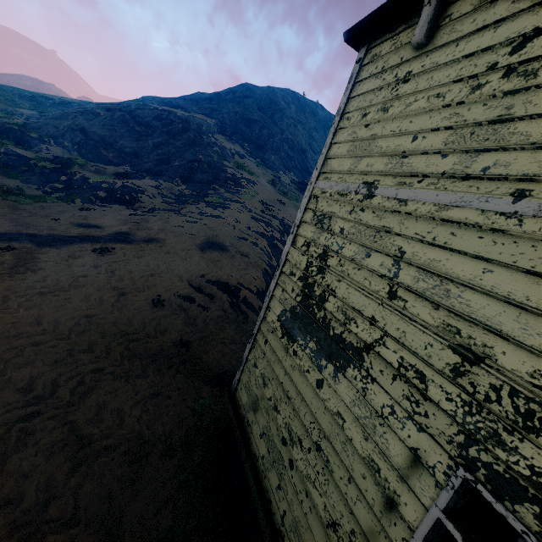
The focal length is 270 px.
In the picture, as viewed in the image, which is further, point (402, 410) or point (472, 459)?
point (402, 410)

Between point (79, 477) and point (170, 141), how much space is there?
2812 cm

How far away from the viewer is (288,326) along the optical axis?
392 centimetres

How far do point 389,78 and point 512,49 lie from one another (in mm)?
1385

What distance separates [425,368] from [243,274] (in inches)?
404

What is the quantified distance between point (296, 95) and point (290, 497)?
54.5m

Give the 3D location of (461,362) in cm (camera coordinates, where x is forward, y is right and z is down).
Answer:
(189, 133, 63)

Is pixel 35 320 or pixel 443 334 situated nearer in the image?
pixel 443 334

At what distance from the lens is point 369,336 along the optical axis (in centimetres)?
263

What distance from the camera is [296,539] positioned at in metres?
2.86

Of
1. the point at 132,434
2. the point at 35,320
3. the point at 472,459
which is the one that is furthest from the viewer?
the point at 35,320

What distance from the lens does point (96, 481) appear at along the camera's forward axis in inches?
154

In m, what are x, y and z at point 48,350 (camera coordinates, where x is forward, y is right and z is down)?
(5.79, -4.75, 1.69)

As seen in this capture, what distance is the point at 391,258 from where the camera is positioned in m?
2.62

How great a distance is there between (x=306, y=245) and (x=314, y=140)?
4596 cm

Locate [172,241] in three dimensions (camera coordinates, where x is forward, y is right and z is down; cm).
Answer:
(1255, -457, -135)

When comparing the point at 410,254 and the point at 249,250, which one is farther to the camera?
the point at 249,250

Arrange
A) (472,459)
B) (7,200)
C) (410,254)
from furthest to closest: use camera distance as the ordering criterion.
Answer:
(7,200) → (410,254) → (472,459)

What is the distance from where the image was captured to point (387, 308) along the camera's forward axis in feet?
8.25

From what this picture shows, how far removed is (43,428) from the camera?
4.32 metres

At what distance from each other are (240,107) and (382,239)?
42.6 metres

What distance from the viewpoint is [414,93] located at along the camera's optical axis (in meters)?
2.84

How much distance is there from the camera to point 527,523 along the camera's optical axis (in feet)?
4.74
